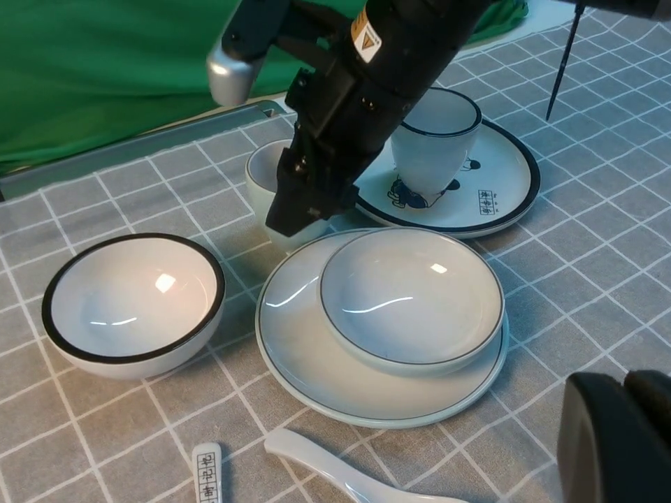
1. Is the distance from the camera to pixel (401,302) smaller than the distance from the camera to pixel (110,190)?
Yes.
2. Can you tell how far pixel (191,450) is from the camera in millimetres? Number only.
401
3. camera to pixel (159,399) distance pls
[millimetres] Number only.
426
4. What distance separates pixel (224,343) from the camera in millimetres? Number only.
459
